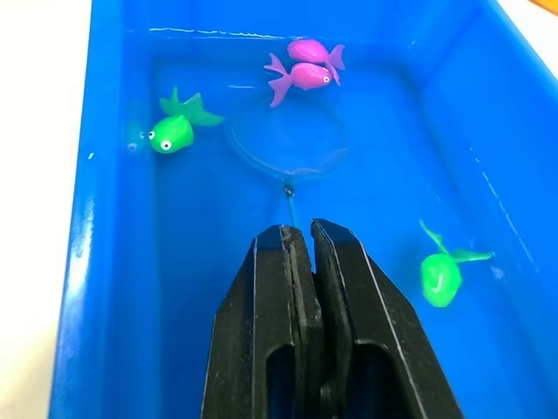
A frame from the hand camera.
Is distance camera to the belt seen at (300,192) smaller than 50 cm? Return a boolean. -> No belt in view, so I can't say.
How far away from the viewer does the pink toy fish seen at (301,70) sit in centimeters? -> 19.1 cm
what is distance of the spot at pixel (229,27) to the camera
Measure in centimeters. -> 19.0 cm
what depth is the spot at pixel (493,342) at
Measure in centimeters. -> 15.8 cm
